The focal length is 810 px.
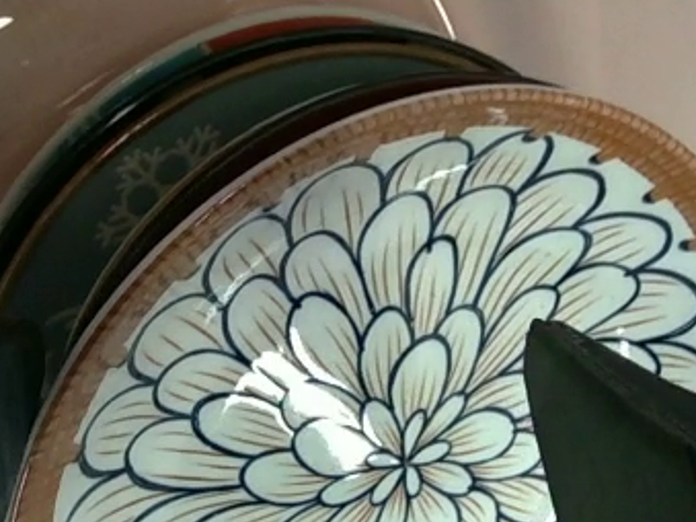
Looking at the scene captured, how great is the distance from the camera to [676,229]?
209mm

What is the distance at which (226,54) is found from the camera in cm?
20.2

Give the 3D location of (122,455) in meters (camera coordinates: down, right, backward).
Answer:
(0.041, -0.047, -0.166)

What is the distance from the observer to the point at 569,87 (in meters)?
0.305

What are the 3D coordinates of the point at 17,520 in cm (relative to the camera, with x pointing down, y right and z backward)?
(5.0, -6.4, -15.2)

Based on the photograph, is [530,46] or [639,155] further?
[530,46]

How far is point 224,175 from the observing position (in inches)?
6.59

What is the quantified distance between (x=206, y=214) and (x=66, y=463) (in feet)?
0.186

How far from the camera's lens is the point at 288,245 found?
0.171m

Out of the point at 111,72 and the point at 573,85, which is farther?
the point at 573,85

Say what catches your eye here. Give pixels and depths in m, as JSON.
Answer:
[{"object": "brown-rimmed petal-pattern plate", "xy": [411, 422], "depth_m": 0.208}, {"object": "top plate", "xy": [284, 370], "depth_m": 0.185}]

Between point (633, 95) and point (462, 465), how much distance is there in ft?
0.578

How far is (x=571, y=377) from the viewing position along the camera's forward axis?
0.412 ft

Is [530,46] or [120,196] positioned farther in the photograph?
[530,46]

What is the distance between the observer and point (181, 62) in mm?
202

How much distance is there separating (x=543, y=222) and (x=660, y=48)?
162 mm

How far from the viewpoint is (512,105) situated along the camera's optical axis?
0.574ft

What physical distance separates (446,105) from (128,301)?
0.077 metres
